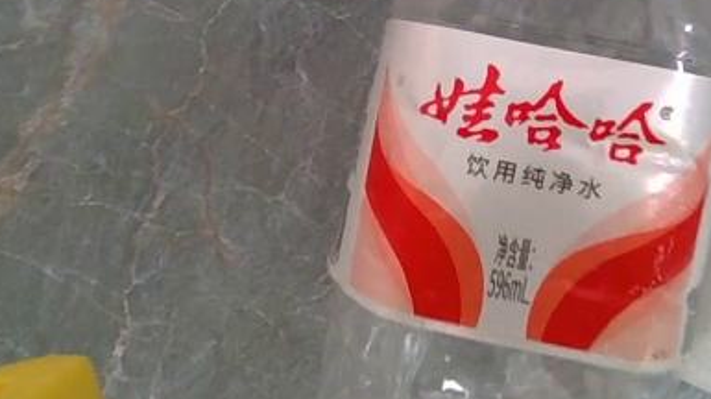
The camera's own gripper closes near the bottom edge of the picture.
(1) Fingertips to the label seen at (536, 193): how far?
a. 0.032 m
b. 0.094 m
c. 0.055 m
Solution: a
